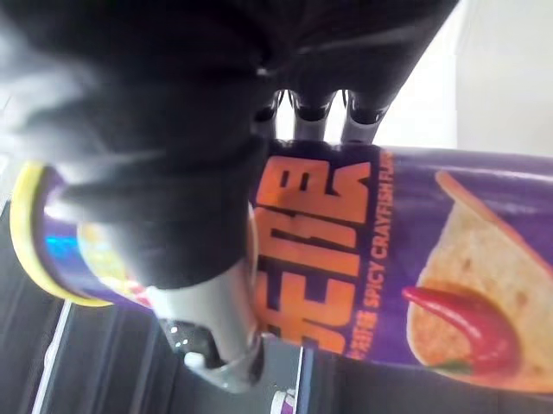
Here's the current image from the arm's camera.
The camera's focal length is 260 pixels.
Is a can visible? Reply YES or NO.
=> YES
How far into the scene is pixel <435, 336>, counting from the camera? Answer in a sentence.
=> It's 8.0 centimetres away.
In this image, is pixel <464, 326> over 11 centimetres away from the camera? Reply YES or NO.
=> NO
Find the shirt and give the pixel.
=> I'd need a view that shows the shirt, and this one doesn't.
